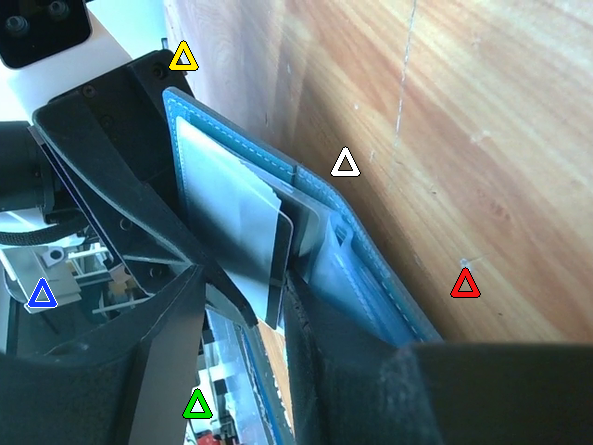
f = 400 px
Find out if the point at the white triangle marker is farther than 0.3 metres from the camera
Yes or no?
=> No
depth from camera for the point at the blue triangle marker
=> Approximately 0.795 metres
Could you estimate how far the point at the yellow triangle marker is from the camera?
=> Approximately 0.437 metres
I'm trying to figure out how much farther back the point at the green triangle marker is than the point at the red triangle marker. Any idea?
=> Approximately 0.949 metres
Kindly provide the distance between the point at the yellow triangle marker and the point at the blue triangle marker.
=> Approximately 0.643 metres
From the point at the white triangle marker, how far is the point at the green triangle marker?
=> Approximately 1.074 metres
